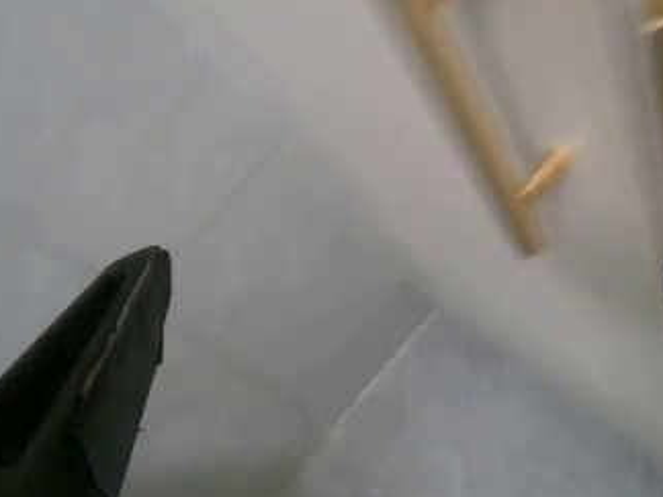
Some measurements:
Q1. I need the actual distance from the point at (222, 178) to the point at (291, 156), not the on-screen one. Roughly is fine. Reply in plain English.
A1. The distance is about 0.08 m.

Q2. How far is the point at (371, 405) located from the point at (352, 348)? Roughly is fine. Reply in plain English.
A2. 0.10 m or so.

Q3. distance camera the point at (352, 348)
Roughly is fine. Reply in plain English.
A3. Maybe 0.89 m.

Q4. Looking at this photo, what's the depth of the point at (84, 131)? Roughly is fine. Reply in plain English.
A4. It's roughly 0.55 m from the lens.

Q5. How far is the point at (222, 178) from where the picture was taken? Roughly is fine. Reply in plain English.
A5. Its depth is about 0.64 m.

